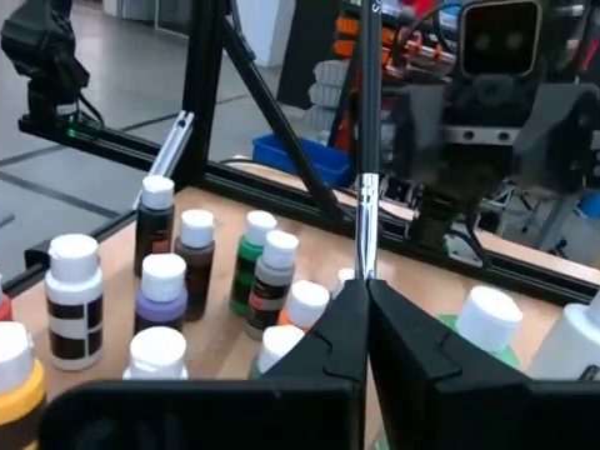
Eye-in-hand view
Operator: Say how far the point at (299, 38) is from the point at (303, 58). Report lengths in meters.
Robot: 0.166 meters
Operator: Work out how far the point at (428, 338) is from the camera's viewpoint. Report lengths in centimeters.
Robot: 7.0 centimeters
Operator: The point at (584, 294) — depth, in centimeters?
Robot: 55.4 centimeters
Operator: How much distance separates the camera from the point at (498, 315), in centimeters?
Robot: 19.0 centimeters
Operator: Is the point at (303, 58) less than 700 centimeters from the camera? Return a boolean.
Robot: true
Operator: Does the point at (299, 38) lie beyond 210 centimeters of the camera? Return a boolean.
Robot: true
